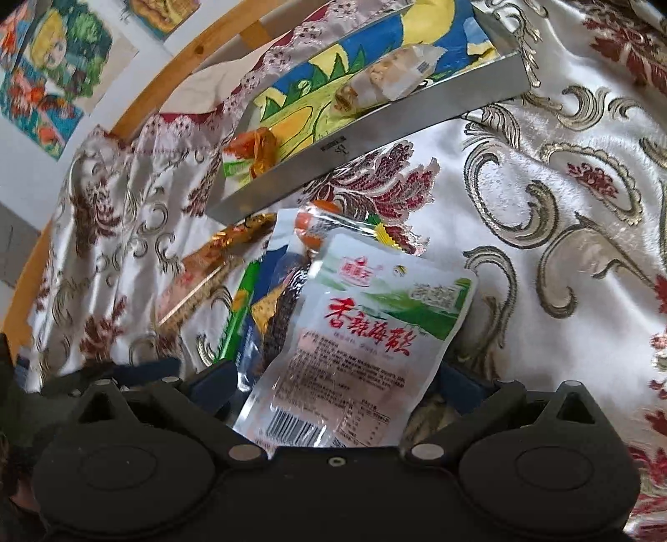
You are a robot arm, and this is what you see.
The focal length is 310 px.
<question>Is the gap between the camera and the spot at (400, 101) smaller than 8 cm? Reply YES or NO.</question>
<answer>NO</answer>
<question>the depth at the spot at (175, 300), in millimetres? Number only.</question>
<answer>276</answer>
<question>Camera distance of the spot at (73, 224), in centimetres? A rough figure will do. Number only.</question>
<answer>42</answer>
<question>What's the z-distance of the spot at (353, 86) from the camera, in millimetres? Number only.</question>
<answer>215</answer>
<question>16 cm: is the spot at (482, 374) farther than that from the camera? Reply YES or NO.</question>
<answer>NO</answer>
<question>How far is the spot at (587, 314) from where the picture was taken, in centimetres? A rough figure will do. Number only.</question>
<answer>11</answer>
